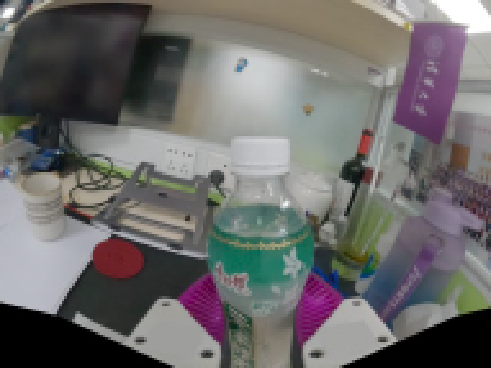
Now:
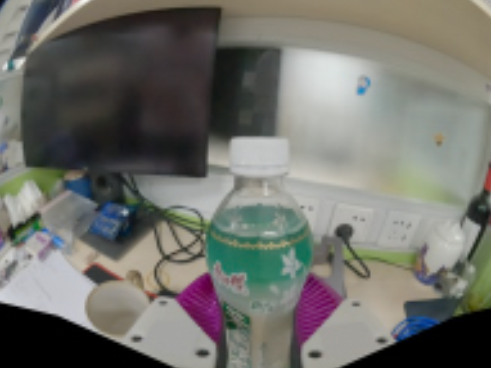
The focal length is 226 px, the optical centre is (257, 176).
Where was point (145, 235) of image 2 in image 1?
[68, 174]
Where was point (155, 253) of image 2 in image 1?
[72, 182]
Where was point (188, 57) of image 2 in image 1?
[121, 38]
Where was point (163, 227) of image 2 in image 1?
[82, 171]
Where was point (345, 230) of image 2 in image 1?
[215, 174]
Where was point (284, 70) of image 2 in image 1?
[184, 53]
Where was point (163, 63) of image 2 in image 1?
[105, 41]
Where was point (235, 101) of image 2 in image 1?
[147, 73]
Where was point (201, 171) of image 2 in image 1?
[114, 120]
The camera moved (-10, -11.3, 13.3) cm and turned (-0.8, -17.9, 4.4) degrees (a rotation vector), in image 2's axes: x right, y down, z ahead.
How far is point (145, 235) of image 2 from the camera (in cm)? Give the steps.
Match in image 1: (68, 174)
Lens distortion: too large to triangulate
Depth ≈ 45.2 cm
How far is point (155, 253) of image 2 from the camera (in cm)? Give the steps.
Match in image 1: (72, 182)
Lens distortion: too large to triangulate
Depth ≈ 40.7 cm
